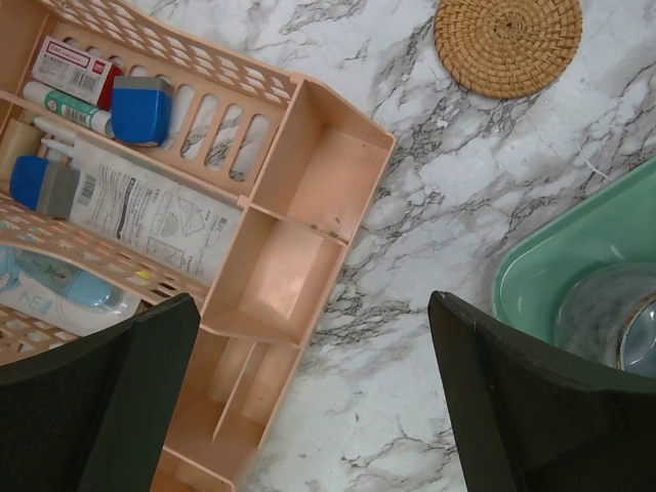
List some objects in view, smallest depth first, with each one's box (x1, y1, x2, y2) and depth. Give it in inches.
- green plastic tray: [492, 159, 656, 343]; 11.5 in
- round woven coaster: [435, 0, 582, 98]; 12.0 in
- light blue bottle: [0, 247, 123, 311]; 12.4 in
- white plastic packet: [70, 138, 240, 286]; 12.6 in
- red and white box: [33, 37, 123, 111]; 13.2 in

